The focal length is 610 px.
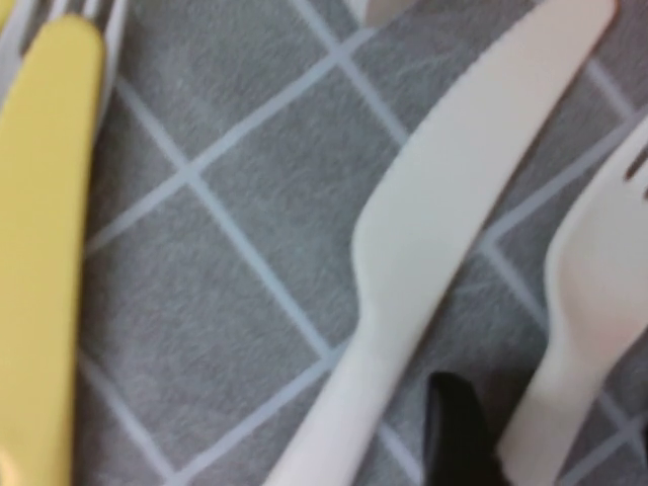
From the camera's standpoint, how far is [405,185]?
0.134 metres

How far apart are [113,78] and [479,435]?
103 mm

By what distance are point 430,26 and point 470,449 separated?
0.094 meters

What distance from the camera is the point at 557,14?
0.137m

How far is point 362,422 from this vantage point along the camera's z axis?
0.129 metres

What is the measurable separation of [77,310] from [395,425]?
7.1 cm

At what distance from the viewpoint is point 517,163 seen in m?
0.138

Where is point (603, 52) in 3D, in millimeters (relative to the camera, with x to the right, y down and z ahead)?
(64, -46, 140)

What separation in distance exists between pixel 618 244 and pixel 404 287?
1.86 inches

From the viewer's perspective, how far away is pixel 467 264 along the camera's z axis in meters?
0.137

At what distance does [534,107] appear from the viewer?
13.7 cm

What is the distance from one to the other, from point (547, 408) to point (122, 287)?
0.095 meters

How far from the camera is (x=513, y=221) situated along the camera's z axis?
13.8 cm

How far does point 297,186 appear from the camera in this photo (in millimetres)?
136

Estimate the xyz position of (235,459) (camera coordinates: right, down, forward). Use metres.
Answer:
(-0.019, 0.044, 0.133)

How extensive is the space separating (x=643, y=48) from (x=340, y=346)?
0.097 m

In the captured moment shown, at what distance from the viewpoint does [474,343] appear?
13.7cm

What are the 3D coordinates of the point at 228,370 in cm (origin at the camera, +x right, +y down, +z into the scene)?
(-2.0, 2.5, 13.4)
